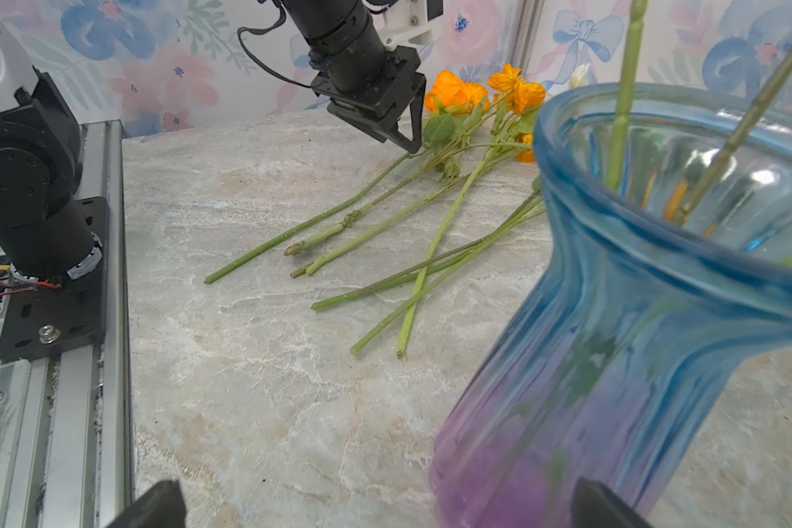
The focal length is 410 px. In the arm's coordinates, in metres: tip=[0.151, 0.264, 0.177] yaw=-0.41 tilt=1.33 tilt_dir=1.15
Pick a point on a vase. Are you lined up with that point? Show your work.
Vase: pixel (650, 306)
Spot straight below the gripper: below the picture
Offset right in the picture ≈ 0.068 m
Offset up in the picture ≈ 0.032 m
Picture right, in the arm's axes = (cos(yaw), sin(yaw)) = (cos(-0.41), sin(-0.41)) = (0.917, -0.399)
Picture up, in the arm's axes = (-sin(yaw), cos(yaw)) = (0.399, 0.917)
Move = offset right × picture right + offset up × picture up = 0.068 × (0.917, -0.399) + 0.032 × (0.399, 0.917) = (0.075, 0.002) m
Goal = tip + move = (0.151, 0.264) + (0.075, 0.002) = (0.226, 0.266) m
Length of the move = √(0.075² + 0.002²) = 0.075 m
Lined up (within 0.02 m)? 0.075 ≥ 0.02, so no
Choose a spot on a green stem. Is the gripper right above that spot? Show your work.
Green stem: pixel (273, 242)
Spot straight below the gripper: below the picture
Offset right in the picture ≈ -0.094 m
Offset up in the picture ≈ 0.296 m
Picture right, in the arm's axes = (cos(yaw), sin(yaw)) = (cos(-0.41), sin(-0.41)) = (0.917, -0.399)
Picture up, in the arm's axes = (-sin(yaw), cos(yaw)) = (0.399, 0.917)
Move = offset right × picture right + offset up × picture up = -0.094 × (0.917, -0.399) + 0.296 × (0.399, 0.917) = (0.032, 0.309) m
Goal = tip + move = (0.151, 0.264) + (0.032, 0.309) = (0.183, 0.573) m
Length of the move = √(0.032² + 0.309²) = 0.311 m
Lined up (within 0.02 m)? 0.311 ≥ 0.02, so no
